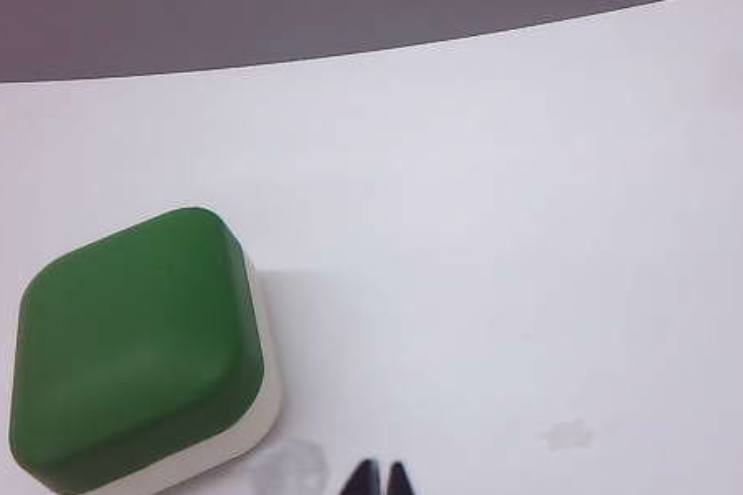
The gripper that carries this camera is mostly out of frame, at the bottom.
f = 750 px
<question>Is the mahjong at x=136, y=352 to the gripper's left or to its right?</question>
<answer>Left.</answer>
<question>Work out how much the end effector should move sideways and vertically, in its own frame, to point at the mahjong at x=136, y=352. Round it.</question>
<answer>10 centimetres to the left, 11 centimetres down.</answer>
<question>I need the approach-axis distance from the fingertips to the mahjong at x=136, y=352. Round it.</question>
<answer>About 13 centimetres.</answer>
